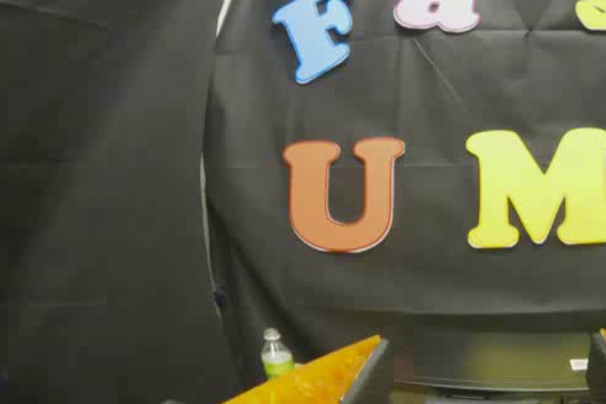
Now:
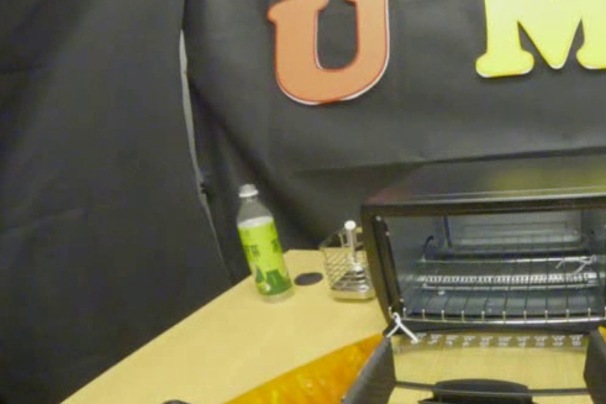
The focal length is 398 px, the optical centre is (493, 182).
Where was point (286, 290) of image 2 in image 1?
out of view
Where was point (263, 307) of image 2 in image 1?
out of view
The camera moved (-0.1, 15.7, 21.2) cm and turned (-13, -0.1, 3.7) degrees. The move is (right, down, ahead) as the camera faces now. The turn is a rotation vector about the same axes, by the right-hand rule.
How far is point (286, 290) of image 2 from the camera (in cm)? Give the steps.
In image 1: out of view, so can't triangulate
Estimated depth ≈ 54.6 cm
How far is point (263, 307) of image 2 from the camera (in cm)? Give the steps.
In image 1: out of view, so can't triangulate
Estimated depth ≈ 51.4 cm
